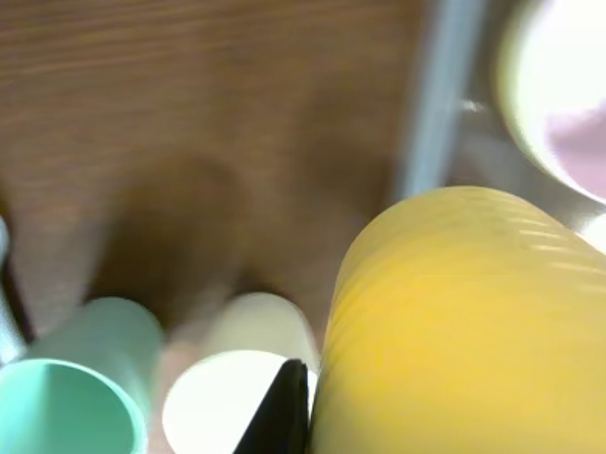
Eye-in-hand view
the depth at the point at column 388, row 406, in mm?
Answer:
67 millimetres
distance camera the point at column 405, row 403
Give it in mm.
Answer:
66 millimetres
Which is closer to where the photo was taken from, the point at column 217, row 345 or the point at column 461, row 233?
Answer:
the point at column 461, row 233
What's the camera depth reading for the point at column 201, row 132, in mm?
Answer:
281 millimetres
